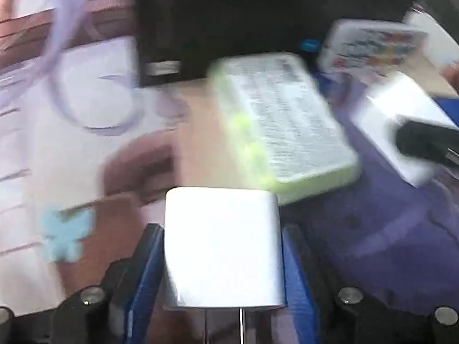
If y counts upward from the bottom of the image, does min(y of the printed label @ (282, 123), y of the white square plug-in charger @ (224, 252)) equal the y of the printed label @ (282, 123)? no
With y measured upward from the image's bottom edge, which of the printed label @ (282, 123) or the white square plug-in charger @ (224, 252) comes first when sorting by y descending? the printed label
